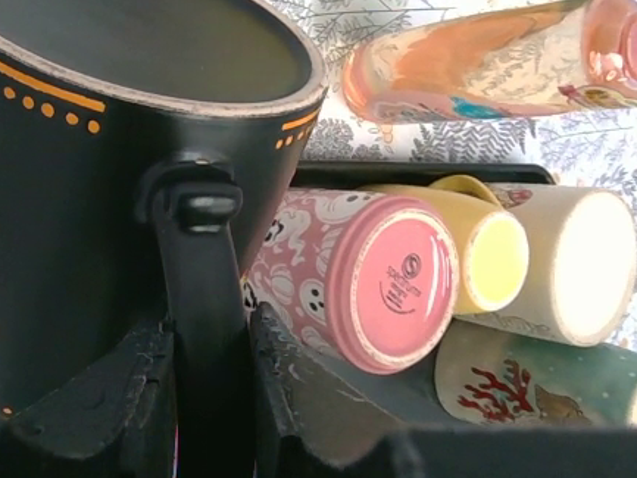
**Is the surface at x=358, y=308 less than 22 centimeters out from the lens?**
No.

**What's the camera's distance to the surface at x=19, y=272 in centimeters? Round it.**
About 14 centimeters.

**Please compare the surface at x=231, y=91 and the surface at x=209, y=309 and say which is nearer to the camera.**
The surface at x=209, y=309.

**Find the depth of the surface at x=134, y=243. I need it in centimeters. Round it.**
About 13 centimeters.

